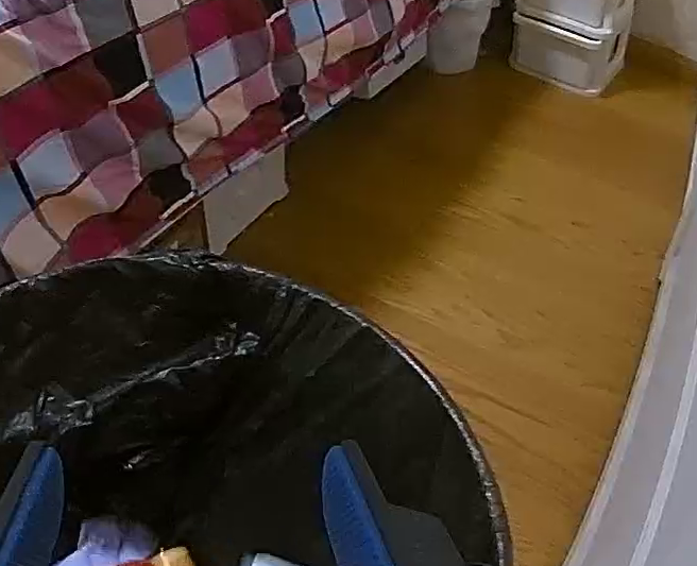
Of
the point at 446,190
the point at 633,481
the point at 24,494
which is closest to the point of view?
the point at 24,494

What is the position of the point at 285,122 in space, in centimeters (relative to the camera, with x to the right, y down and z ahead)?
(-8.5, -22.9, 91.9)

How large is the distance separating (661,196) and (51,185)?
123.2 centimetres

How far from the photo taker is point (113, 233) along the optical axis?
688mm

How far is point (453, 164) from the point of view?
4.449ft

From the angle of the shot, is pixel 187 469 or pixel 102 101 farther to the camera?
pixel 102 101

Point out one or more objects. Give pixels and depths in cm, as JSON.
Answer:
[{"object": "pale crumpled scrap", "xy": [104, 551], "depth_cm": 28.3}]

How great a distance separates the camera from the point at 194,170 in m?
0.780

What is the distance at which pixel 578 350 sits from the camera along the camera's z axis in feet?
3.335

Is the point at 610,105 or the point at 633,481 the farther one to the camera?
the point at 610,105

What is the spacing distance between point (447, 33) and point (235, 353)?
142.5cm

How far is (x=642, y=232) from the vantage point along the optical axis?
1236 millimetres

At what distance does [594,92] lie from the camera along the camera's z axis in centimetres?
161.7

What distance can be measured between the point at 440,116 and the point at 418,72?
0.691ft

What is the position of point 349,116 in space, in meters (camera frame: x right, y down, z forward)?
(0.010, -0.377, 1.465)

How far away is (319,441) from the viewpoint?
0.269 m

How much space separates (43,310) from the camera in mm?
275

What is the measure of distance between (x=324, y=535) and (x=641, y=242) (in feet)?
3.739
